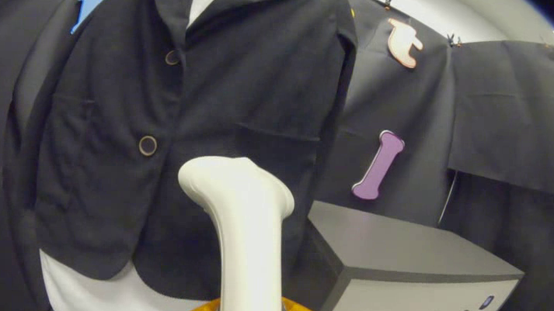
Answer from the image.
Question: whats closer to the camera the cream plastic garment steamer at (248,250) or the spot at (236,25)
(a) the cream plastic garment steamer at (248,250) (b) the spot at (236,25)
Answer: (a) the cream plastic garment steamer at (248,250)

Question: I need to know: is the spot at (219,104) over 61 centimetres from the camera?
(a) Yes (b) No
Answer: (b) No

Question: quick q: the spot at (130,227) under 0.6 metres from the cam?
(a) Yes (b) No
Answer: (a) Yes

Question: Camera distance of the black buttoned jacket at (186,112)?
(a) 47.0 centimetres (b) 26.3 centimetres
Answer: (b) 26.3 centimetres

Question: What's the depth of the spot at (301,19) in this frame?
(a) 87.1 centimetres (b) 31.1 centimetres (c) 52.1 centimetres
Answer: (b) 31.1 centimetres

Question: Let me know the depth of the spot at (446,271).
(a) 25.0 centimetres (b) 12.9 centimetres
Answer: (a) 25.0 centimetres

